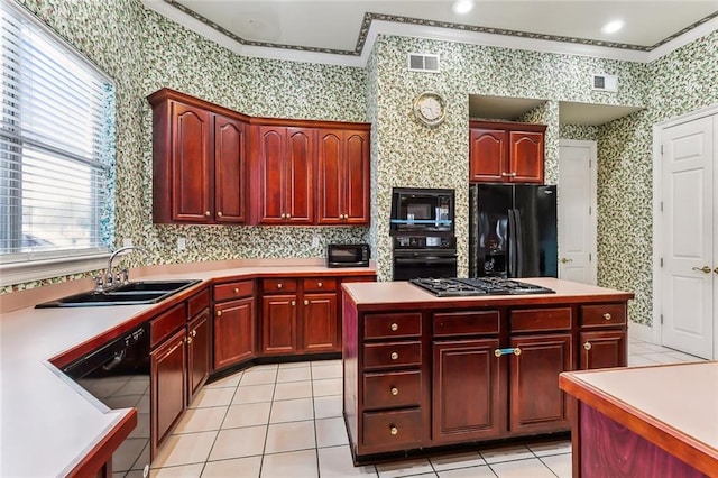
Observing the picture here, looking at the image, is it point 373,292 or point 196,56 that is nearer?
point 373,292

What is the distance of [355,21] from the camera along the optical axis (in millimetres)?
3486

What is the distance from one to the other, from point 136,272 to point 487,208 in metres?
3.38

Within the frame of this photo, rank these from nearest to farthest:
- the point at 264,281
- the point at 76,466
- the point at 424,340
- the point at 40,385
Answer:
the point at 76,466 → the point at 40,385 → the point at 424,340 → the point at 264,281

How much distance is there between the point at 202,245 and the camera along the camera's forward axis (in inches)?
142

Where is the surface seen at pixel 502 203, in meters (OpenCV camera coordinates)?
(1.51, -0.37, 3.62)

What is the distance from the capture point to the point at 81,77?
2.34 metres

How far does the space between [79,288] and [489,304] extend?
2.54 metres

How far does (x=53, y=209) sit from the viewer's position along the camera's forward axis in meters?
2.11

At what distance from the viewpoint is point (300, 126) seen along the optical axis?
147 inches

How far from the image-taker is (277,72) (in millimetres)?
4055

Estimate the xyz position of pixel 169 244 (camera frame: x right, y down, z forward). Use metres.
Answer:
(-1.84, 0.05, 3.33)

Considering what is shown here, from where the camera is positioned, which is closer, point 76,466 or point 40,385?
point 76,466

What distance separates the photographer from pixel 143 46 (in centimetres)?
315

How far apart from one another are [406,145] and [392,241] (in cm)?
102

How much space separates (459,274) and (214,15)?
3.61 meters

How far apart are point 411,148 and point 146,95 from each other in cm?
257

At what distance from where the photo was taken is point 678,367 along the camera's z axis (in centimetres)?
104

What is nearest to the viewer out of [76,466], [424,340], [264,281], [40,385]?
[76,466]

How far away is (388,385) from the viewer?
6.19 feet

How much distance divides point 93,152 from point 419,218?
110 inches

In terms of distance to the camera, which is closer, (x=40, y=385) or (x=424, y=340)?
(x=40, y=385)

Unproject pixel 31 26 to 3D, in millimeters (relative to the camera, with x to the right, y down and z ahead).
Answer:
(-1784, -1160, 1872)
